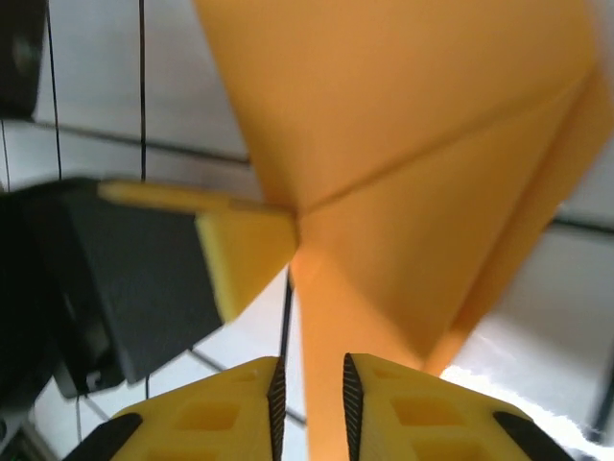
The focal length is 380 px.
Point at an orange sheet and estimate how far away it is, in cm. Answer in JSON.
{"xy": [425, 130], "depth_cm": 10.8}
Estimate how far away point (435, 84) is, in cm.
10.4
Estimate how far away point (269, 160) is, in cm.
14.4
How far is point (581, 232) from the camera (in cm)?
9.0
